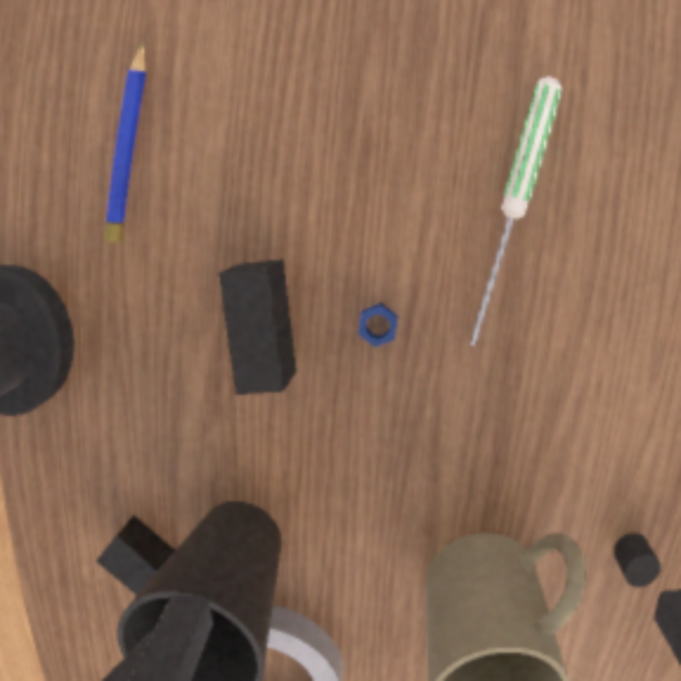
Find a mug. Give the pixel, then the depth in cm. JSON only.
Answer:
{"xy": [488, 618], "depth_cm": 28.5}

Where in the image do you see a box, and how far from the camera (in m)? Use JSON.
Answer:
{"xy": [258, 327], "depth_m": 0.311}

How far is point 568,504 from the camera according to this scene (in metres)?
0.355

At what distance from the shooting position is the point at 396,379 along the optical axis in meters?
0.349

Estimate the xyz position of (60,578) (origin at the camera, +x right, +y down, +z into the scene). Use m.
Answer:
(-0.202, 0.162, 0.408)

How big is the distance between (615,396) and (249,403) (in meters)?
0.206

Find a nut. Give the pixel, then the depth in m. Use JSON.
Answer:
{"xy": [374, 336], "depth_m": 0.338}

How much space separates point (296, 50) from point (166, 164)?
9.1cm

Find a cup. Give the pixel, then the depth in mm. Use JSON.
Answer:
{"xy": [232, 587], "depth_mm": 284}

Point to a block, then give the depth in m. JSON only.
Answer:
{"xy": [135, 554], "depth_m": 0.360}

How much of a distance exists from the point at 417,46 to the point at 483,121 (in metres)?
0.052

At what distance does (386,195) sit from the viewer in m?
0.328

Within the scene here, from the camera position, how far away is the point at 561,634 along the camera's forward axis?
37.7 centimetres

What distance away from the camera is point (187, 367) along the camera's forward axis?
36.0 centimetres

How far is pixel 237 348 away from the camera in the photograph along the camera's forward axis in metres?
0.315

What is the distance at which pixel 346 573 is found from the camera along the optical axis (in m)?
0.381

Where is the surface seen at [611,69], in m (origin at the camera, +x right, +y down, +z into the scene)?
(0.137, -0.145, 0.299)

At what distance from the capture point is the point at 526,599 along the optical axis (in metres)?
0.303

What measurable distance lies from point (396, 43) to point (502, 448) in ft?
0.744

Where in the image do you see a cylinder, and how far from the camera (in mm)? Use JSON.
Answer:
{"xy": [637, 559], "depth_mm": 331}
